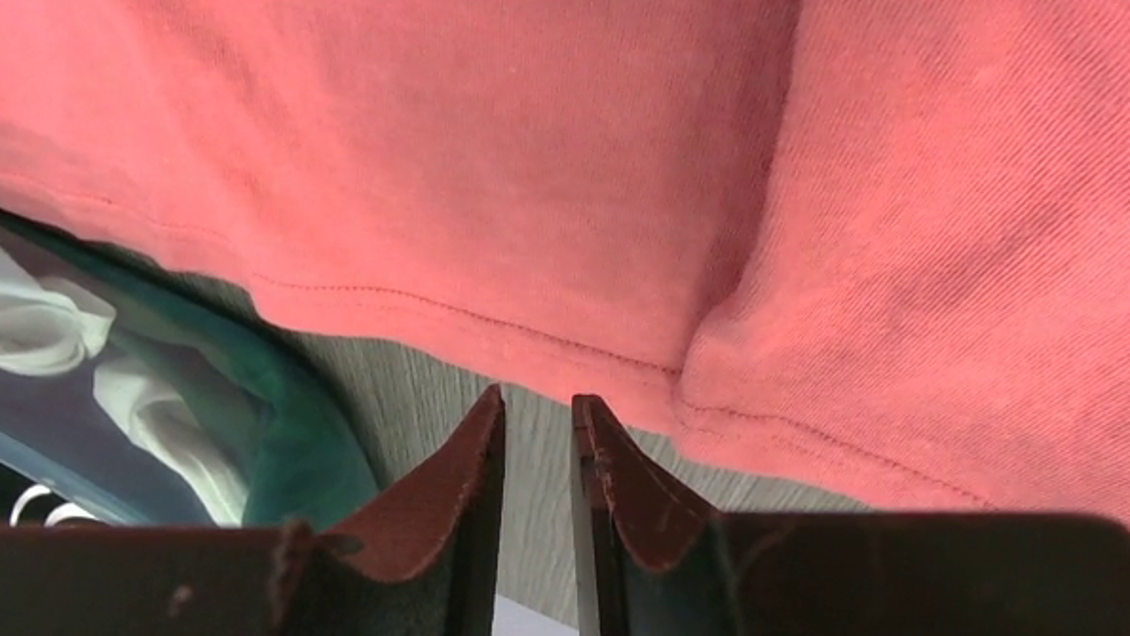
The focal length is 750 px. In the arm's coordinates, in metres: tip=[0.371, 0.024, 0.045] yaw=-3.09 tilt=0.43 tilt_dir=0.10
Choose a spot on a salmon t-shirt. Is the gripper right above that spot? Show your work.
Salmon t-shirt: pixel (920, 44)
Going straight down, the gripper lands at: (598, 300)
Error right in the image ≈ 0.041 m
Error up in the image ≈ 0.078 m
Image right, in the arm's axes = (cos(yaw), sin(yaw)) = (cos(-3.09), sin(-3.09)) = (-0.999, -0.052)
Image up, in the arm's axes = (-sin(yaw), cos(yaw)) = (0.052, -0.999)
Move = error right · image right + error up · image up = 0.041 · (-0.999, -0.052) + 0.078 · (0.052, -0.999) = (-0.037, -0.080) m
Goal = tip + move = (0.371, 0.024) + (-0.037, -0.080) = (0.334, -0.056) m
Length of the move = √((-0.037)² + (-0.080)²) = 0.088 m
Lined up (within 0.02 m)? 0.088 ≥ 0.02, so no
